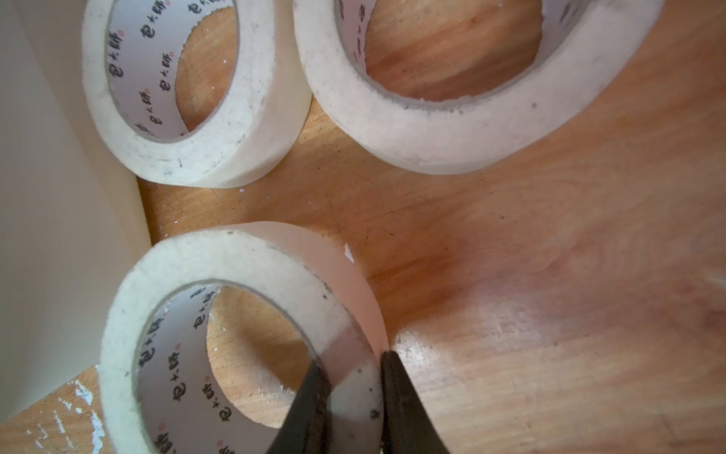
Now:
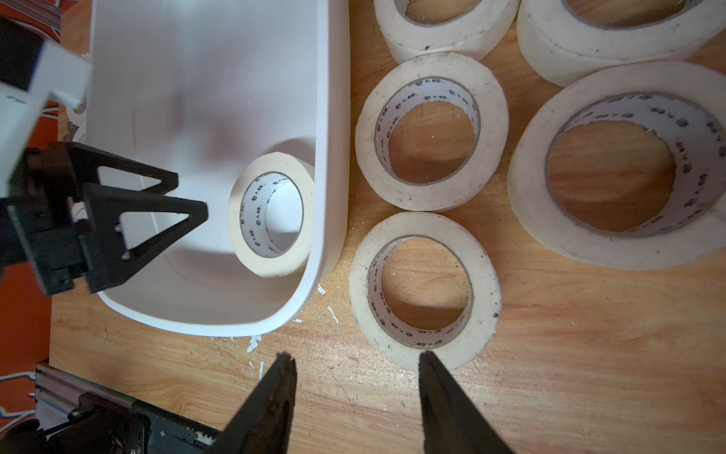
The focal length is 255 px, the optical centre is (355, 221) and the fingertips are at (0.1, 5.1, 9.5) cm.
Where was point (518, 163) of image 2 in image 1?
[300, 36]
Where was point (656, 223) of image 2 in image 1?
[529, 68]
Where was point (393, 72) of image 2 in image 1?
out of view
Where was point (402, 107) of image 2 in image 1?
[161, 32]
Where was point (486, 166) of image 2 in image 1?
[261, 64]
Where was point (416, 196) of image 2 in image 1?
[187, 157]
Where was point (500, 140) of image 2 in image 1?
[267, 12]
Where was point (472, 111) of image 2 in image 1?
out of view
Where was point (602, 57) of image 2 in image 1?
out of view
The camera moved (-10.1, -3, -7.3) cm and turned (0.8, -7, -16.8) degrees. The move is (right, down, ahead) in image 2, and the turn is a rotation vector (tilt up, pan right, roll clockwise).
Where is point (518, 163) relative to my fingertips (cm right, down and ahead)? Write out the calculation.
Match in image 1: (300, 36)
Lens distortion: small
Corrected for the turn = (300, 36) rotated by (-0.8, 7, 16.8) degrees = (386, 39)
Disparity in x = 386 − 518 = -132 px
Pixels from centre = 386 − 355 = 31 px
Depth = (focal length × move right − pixels from centre × move ahead) / disparity = (255 × (-10.1) − 31 × (-7.3)) / (-132) = (-2575.5 − (-226.3)) / (-132) = -2349.2 / (-132) = 17.8 cm
Right of the camera ≈ 11.5 cm
Down from the camera ≈ -3.8 cm
From the fingertips = (right, down, depth) − fingertips = (11.5, -3.8, 17.8) − (0.1, 5.1, 9.5) = (11.4, -8.9, 8.3) cm
If I closed now, would that point be between the fingertips? no
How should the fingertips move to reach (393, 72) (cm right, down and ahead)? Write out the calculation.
Match in image 1: out of view, so can't triangulate
Depth by eye ≈ 21.2 cm
Right of the camera ≈ 3.2 cm
Down from the camera ≈ -11.6 cm
From the fingertips = (right, down, depth) − fingertips = (3.2, -11.6, 21.2) − (0.1, 5.1, 9.5) = (3.1, -16.7, 11.7) cm
If I closed now, would that point be between the fingertips? no
